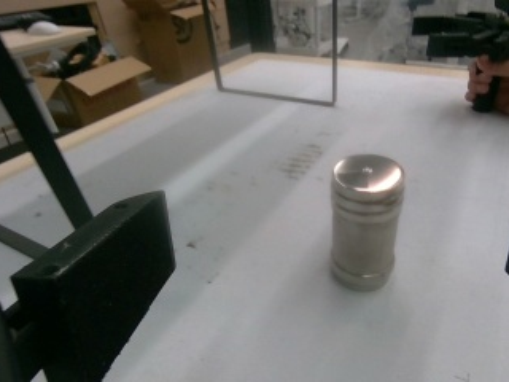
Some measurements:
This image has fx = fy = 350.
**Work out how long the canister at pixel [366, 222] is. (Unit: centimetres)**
8.6 centimetres

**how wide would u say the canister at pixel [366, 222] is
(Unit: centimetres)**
3.6 centimetres

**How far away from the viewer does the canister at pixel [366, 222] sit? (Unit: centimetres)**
19.0 centimetres

